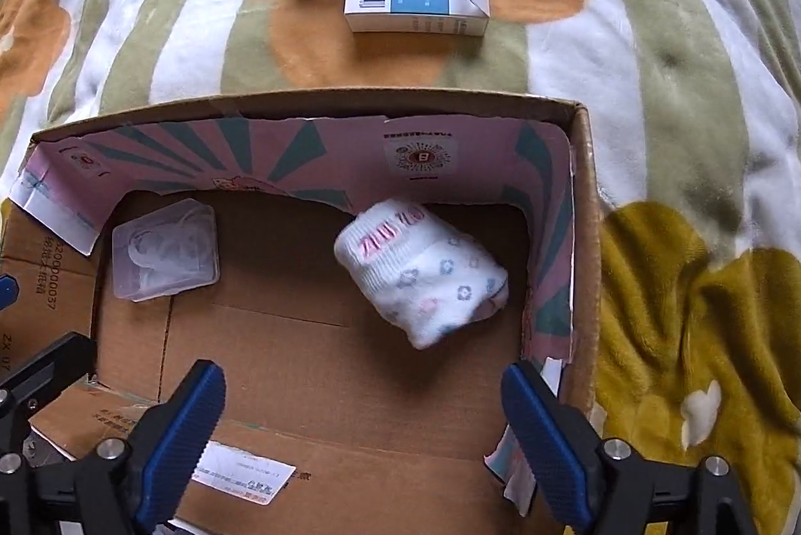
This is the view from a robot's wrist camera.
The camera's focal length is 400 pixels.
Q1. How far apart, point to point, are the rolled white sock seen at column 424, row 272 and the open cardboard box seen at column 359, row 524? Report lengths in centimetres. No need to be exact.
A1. 11

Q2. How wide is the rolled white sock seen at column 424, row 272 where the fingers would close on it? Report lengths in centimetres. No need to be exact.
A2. 7

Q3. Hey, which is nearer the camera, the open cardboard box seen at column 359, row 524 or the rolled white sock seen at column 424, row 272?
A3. open cardboard box

